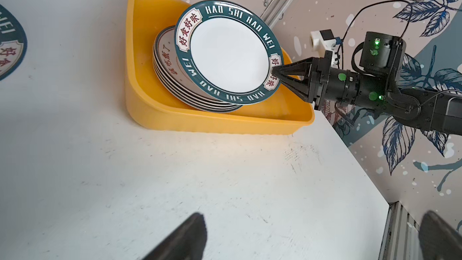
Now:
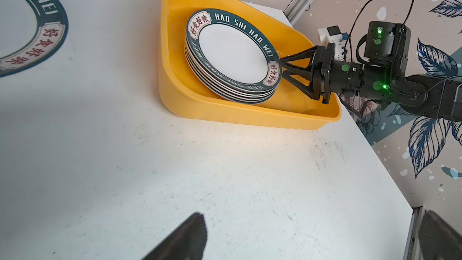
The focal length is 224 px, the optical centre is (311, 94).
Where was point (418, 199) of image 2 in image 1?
[394, 195]
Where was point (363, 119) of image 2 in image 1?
[339, 121]
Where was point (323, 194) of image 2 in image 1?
[299, 196]
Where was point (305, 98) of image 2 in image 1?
[281, 104]
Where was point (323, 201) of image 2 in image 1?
[299, 203]
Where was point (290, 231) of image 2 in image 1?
[265, 233]
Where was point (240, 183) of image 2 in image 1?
[213, 190]
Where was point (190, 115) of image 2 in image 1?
[159, 126]
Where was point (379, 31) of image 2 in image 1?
moved
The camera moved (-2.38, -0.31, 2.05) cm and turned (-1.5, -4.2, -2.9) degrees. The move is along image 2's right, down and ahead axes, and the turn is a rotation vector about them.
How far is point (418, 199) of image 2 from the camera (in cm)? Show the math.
Same point in image 1: (394, 195)
Lens distortion: small, but non-square pixels can throw off triangulation
Estimated depth: about 68.0 cm
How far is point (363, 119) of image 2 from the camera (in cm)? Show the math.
Same point in image 1: (339, 121)
Lens distortion: small
With the camera's turn undone = (339, 121) rotated by (1.5, 4.2, 2.9) degrees = (354, 117)
Parallax in x = 354 - 363 = -9 px, too small to triangulate
Estimated depth: about 73.5 cm
